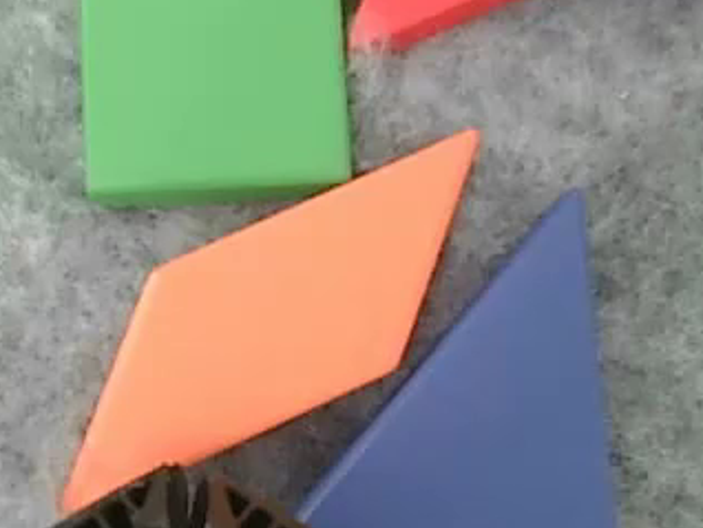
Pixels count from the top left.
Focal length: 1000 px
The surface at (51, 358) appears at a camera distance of 13.6 centimetres.
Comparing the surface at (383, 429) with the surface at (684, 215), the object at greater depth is the surface at (684, 215).
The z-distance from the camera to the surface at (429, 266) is 13.8 centimetres.
